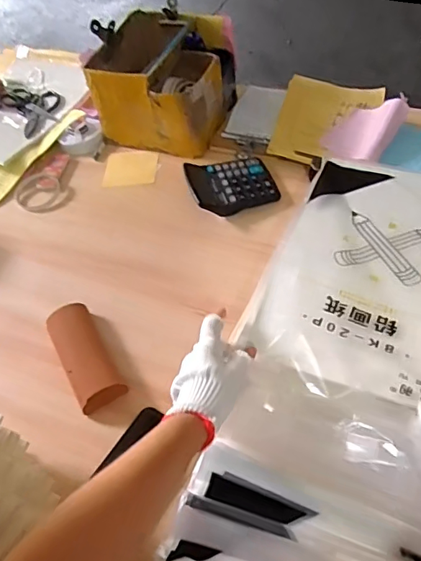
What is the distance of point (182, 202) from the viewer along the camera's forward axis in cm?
85.8

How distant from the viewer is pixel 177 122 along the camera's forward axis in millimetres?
879

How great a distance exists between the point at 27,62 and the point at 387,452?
1.240m

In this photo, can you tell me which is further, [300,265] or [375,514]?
[300,265]

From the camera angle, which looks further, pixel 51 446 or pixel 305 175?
pixel 305 175

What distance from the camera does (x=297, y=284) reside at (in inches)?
24.86

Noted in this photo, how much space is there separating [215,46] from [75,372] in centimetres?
69.6

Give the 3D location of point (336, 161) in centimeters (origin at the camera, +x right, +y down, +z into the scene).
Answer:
(20.0, -18.9, 79.4)

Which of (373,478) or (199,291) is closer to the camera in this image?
(373,478)

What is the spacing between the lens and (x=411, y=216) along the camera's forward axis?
69.5 centimetres

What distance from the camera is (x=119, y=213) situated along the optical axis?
85.9 centimetres

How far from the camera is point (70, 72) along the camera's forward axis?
1.255 meters

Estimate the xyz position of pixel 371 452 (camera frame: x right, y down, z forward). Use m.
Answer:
(0.154, 0.165, 0.476)

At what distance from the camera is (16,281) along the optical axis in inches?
32.08

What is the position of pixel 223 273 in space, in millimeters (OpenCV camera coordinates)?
(19, -11, 755)

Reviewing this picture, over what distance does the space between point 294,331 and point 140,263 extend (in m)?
0.293

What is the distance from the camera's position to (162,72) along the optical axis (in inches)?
34.91

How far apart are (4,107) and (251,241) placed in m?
0.707

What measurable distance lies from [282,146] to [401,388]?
1.604 ft

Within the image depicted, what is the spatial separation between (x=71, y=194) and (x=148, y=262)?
0.255 m

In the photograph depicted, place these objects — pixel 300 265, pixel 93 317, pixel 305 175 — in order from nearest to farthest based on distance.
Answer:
1. pixel 300 265
2. pixel 93 317
3. pixel 305 175

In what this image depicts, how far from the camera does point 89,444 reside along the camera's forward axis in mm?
693

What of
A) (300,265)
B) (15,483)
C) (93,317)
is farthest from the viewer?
(93,317)
